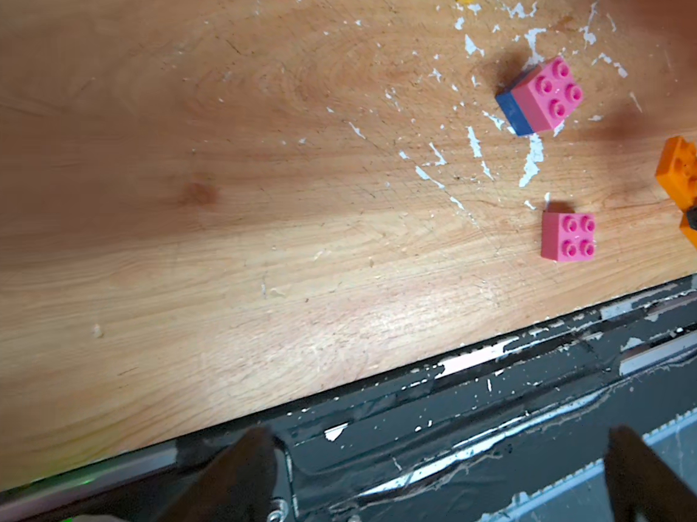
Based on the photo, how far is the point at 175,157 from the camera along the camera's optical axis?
226 millimetres

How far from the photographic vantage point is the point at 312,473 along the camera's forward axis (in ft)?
0.871

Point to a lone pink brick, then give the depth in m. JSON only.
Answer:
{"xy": [569, 235], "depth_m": 0.258}

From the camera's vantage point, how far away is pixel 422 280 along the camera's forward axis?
0.858ft

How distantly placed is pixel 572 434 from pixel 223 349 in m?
0.260

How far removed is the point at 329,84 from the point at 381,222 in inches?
3.21

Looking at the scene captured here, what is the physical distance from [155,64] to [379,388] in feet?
0.683

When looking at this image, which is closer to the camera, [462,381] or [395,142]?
[395,142]

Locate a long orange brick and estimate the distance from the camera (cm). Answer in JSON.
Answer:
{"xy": [686, 173], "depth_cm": 22.1}

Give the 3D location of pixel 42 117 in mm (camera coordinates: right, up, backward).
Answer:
(-135, 63, -214)

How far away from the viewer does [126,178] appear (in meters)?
0.224

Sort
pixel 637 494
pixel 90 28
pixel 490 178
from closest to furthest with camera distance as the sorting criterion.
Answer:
1. pixel 637 494
2. pixel 90 28
3. pixel 490 178

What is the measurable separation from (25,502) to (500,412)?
26.1cm

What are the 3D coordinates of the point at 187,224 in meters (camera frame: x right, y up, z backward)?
(-0.079, 0.019, -0.232)

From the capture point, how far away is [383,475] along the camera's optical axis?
275mm

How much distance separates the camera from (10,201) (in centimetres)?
21.7

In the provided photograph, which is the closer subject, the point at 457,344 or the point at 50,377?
the point at 50,377

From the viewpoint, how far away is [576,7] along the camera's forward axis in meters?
0.257

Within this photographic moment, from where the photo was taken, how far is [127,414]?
0.240 m
